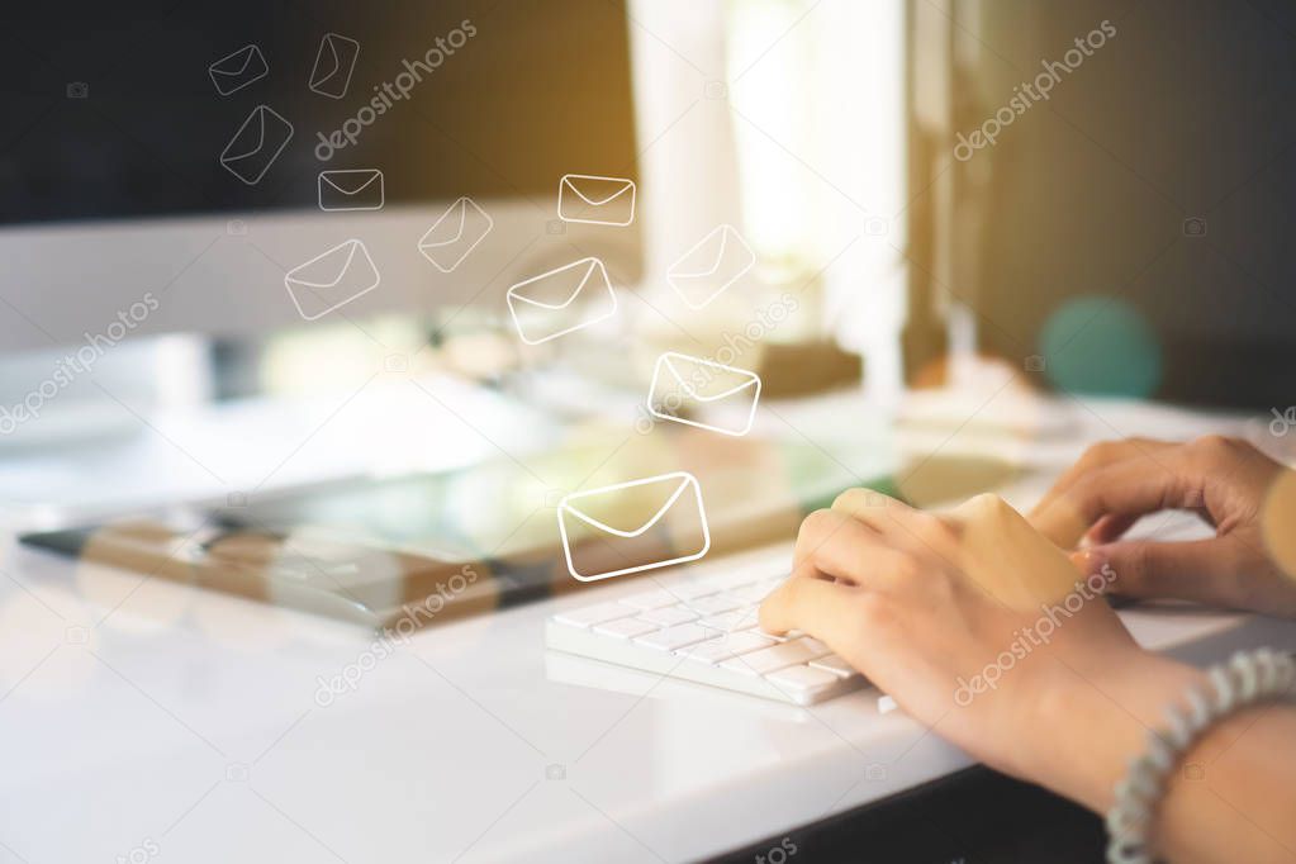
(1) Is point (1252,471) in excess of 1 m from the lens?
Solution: No
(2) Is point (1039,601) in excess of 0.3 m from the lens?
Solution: Yes
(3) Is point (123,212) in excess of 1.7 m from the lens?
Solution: No
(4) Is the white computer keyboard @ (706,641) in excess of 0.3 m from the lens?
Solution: Yes
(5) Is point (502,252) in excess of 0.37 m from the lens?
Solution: Yes
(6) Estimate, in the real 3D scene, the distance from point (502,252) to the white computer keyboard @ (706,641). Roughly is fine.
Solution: 0.32 m
